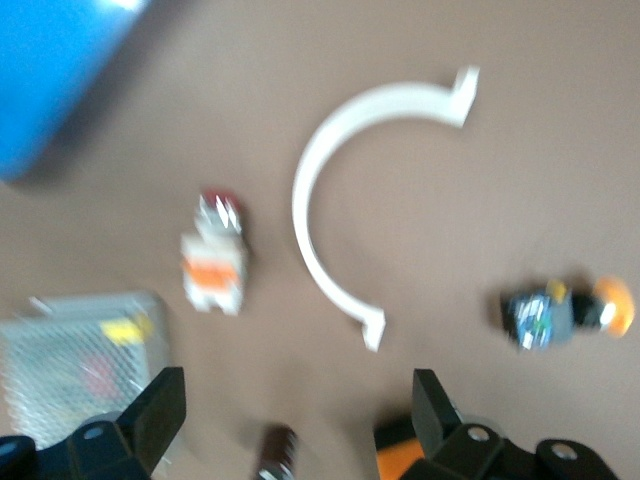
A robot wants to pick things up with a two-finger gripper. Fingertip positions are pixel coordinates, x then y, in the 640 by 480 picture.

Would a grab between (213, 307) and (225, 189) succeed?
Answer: Yes

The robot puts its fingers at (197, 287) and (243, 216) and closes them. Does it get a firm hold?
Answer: No

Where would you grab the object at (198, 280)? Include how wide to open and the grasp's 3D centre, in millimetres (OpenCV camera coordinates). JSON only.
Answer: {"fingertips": [[178, 252], [261, 251]], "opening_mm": 62, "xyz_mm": [-76, 6, 287]}

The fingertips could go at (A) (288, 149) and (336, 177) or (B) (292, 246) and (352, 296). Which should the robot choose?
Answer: A

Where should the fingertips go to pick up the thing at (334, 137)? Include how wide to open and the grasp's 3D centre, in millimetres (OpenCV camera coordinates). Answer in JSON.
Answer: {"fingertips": [[285, 170], [328, 186]], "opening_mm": 33, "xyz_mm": [-12, -48, 280]}

